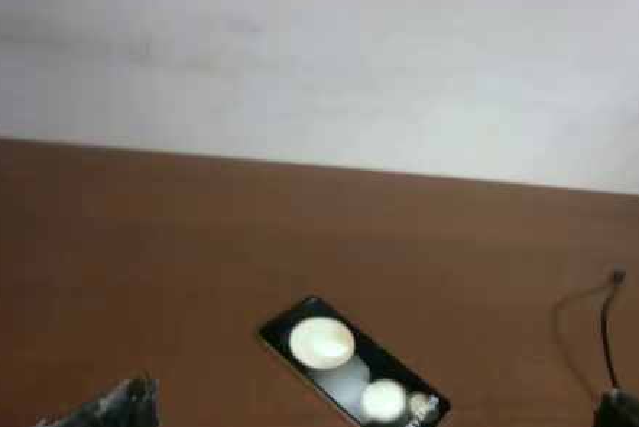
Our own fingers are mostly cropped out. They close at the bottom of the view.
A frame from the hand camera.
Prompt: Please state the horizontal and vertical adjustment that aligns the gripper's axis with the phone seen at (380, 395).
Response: 0.3 cm to the left; 20.2 cm down

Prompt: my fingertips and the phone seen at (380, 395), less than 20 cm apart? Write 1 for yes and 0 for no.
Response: 0

